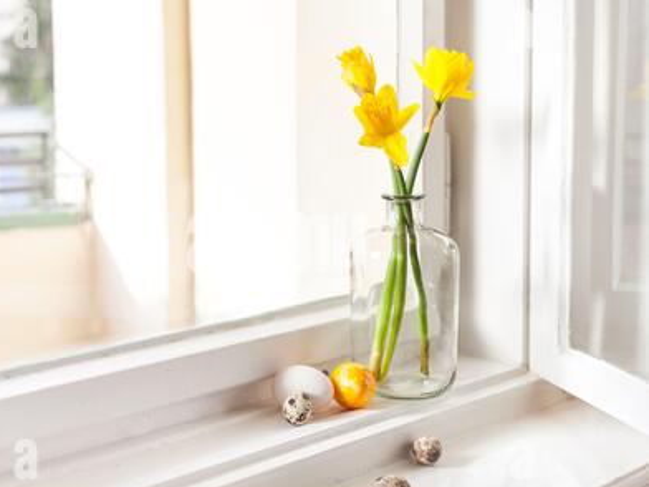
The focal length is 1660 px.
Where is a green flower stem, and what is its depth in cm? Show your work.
Pixel: (416, 247)
Endpoints: (419, 370), (439, 101)
Span in the image = √((439 − 419)² + (370 − 101)²) = 270 px
True span ≈ 24.8 cm
Distance = focal length × true span ÷ span in the image = 1660 × 24.8 ÷ 270 = 152.5 cm
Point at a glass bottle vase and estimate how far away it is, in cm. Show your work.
Pixel: (406, 303)
Endpoints: (398, 196), (413, 398)
Span in the image = √((413 − 398)² + (398 − 196)²) = 203 px
True span ≈ 18.9 cm
Distance = focal length × true span ÷ span in the image = 1660 × 18.9 ÷ 203 = 154.6 cm
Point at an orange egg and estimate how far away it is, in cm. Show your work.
Pixel: (353, 385)
Endpoints: (341, 363), (363, 408)
Span in the image = √((363 − 341)² + (408 − 363)²) = 50 px
True span ≈ 4.4 cm
Distance = focal length × true span ÷ span in the image = 1660 × 4.4 ÷ 50 = 146.1 cm
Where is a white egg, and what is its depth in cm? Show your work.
Pixel: (303, 385)
Endpoints: (274, 380), (331, 391)
Span in the image = √((331 − 274)² + (391 − 380)²) = 58 px
True span ≈ 5.3 cm
Distance = focal length × true span ÷ span in the image = 1660 × 5.3 ÷ 58 = 151.7 cm
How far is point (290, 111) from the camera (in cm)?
172.9
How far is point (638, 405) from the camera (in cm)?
145.6
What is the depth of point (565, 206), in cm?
152.7
